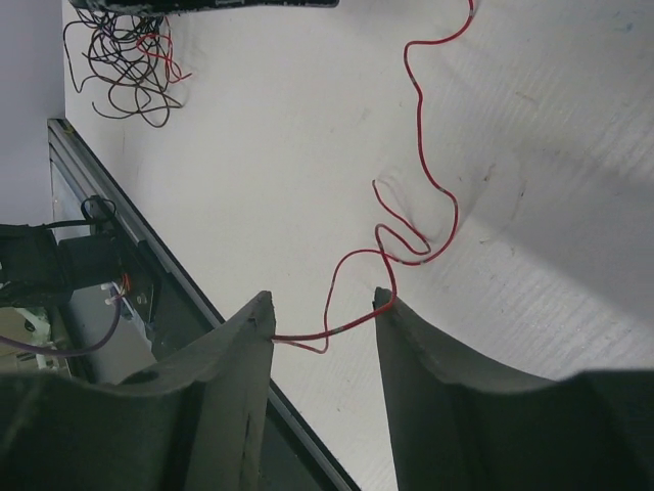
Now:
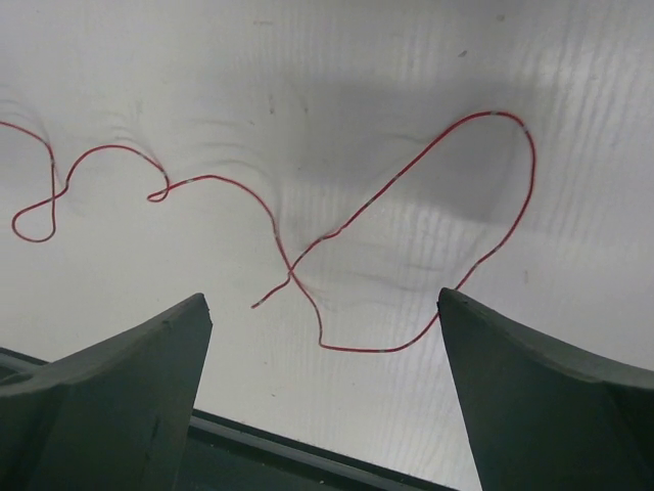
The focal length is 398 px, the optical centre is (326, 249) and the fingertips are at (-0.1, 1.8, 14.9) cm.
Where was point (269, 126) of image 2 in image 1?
[476, 190]
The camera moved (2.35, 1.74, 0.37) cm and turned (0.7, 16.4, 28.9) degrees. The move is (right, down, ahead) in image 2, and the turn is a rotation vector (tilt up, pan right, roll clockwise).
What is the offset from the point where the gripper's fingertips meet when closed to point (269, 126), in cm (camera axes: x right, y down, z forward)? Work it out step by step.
In image 1: (476, 190)
Lens distortion: small
With the camera's turn undone = (476, 190) rotated by (-0.7, -16.4, -28.9) degrees = (317, 163)
Disparity in x = 317 − 269 = 48 px
Pixels from centre = 317 − 326 = -9 px
Depth = (focal length × move right − pixels from centre × move ahead) ÷ disparity = (398 × 2.35 − (-9) × 0.37) ÷ 48 = (935.3 − (-3.33)) ÷ 48 = 938.63 ÷ 48 = 19.6 cm
Right of the camera = (x − centre x) × depth ÷ focal length = (269 − 326) × 19.6 ÷ 398 = -2.8 cm
Down from the camera = (y − centre y) × depth ÷ focal length = (126 − 249) × 19.6 ÷ 398 = -6.1 cm
From the fingertips = (right, down, depth) − fingertips = (-2.8, -6.1, 19.6) − (-0.1, 1.8, 14.9) = (-2.7, -7.9, 4.7) cm
Is that point where the fingertips would close? no
